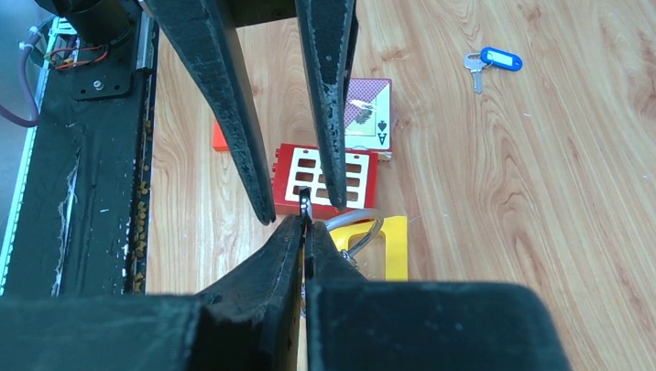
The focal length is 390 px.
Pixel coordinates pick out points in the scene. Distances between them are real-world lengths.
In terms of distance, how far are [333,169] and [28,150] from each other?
459 mm

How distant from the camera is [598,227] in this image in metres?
0.377

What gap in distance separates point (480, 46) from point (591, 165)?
179mm

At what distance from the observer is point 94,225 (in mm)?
395

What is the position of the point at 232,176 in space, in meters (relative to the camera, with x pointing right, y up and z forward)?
(-0.101, 0.010, 0.410)

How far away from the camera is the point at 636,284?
1.170 ft

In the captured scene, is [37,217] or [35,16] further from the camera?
[35,16]

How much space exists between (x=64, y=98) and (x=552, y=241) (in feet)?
1.805

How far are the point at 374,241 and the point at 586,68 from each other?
0.318 m

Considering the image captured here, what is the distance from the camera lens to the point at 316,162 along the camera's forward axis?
14.77 inches

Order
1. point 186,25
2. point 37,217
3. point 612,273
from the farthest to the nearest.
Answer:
point 37,217 > point 612,273 > point 186,25

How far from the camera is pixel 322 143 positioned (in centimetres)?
11.4

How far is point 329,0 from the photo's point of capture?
0.319ft

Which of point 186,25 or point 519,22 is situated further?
point 519,22

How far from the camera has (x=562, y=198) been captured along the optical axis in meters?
0.389

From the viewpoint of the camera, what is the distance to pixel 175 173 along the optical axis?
41.4 cm

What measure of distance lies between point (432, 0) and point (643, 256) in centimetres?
36.1

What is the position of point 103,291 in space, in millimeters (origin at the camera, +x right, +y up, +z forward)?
(-215, -101, 371)

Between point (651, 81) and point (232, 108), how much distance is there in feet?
1.685

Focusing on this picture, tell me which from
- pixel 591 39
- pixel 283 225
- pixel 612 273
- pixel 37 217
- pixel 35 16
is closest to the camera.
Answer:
pixel 283 225

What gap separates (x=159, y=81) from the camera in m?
0.460

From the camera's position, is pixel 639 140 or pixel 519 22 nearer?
pixel 639 140

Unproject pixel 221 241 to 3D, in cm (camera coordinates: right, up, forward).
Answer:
(-10.5, -5.5, 38.4)
